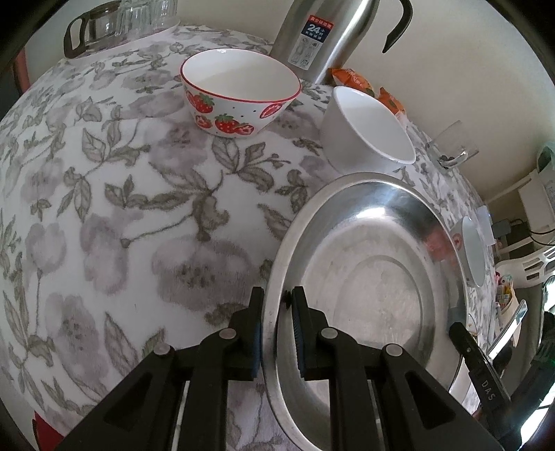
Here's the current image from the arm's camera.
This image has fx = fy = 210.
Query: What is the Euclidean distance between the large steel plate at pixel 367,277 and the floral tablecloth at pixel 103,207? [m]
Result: 0.225 metres.
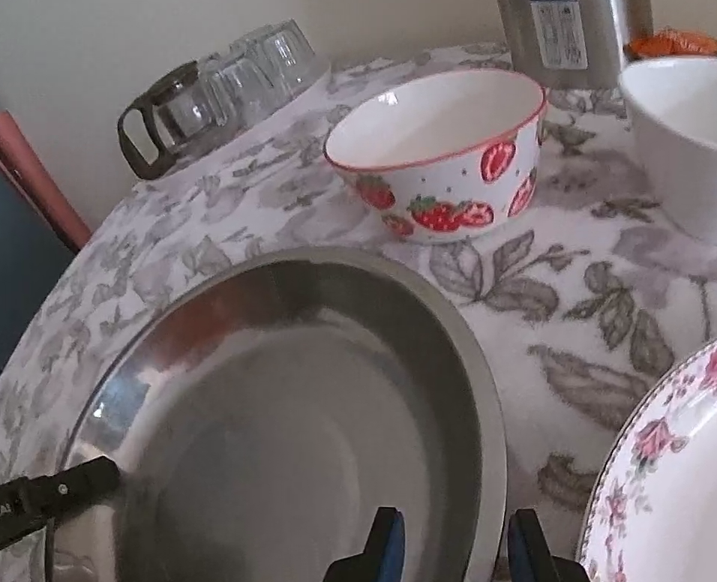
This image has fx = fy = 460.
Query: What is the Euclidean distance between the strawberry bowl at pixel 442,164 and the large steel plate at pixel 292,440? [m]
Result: 0.131 metres.
